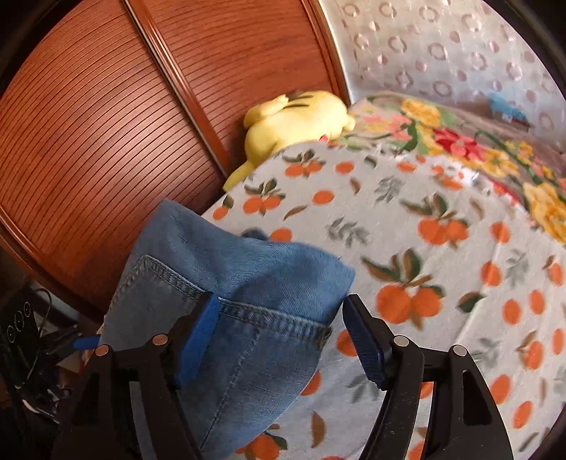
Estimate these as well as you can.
Which has the lower depth value, the spot at [168, 363] or the spot at [112, 274]?
A. the spot at [112, 274]
B. the spot at [168, 363]
B
am i right that the spot at [262, 99] is further from camera than the spot at [222, 73]
A. Yes
B. No
A
What's the depth of the spot at [236, 95] in this frame?
A. 573 mm
B. 885 mm
A
Give the depth of the spot at [159, 148] relative to the camera.
A. 836 mm
B. 1352 mm
C. 517 mm
D. 2185 mm
C
